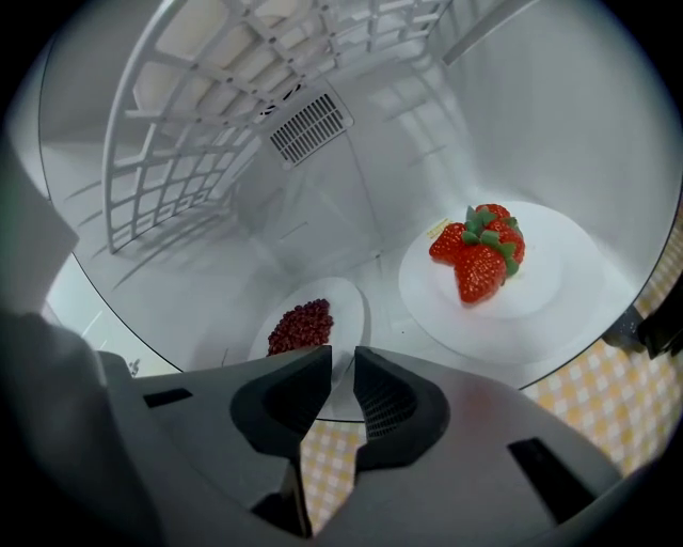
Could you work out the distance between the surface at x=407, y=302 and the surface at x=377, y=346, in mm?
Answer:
40
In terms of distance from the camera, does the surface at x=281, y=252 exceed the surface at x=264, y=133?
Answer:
Yes
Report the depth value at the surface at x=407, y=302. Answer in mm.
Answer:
110
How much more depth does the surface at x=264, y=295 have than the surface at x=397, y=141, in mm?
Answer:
76
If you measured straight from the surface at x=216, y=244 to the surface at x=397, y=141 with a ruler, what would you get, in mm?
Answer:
271
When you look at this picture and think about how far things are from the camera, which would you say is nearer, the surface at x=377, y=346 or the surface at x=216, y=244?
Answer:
surface at x=377, y=346
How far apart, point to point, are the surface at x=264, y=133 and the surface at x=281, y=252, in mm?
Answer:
180
